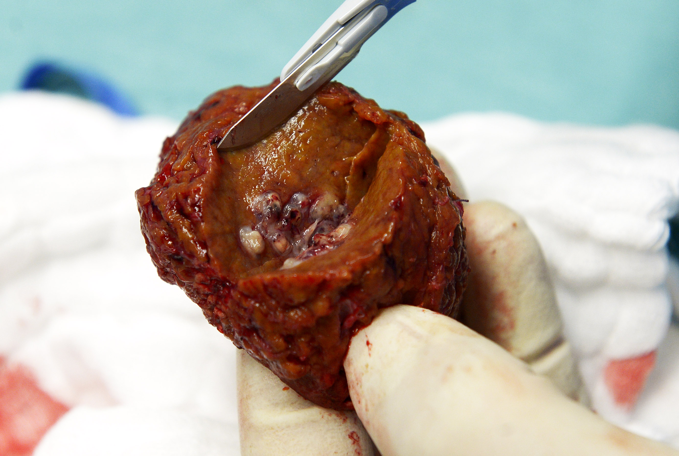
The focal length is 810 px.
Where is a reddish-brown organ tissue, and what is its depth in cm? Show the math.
Pixel: (305, 229)
Opposite edges: (136, 196), (465, 262)
Span in the image = √((465 − 136)² + (262 − 196)²) = 336 px
Physical span ≈ 6.0 cm
Depth = focal length × physical span ÷ span in the image = 810 × 6.0 ÷ 336 = 14.5 cm
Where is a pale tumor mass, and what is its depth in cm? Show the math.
Pixel: (296, 226)
Opposite edges: (240, 231), (348, 220)
Span in the image = √((348 − 240)² + (231 − 220)²) = 109 px
Physical span ≈ 2.0 cm
Depth = focal length × physical span ÷ span in the image = 810 × 2.0 ÷ 109 = 14.9 cm
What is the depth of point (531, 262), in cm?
17.1
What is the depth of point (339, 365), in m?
0.143
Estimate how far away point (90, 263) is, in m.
0.222
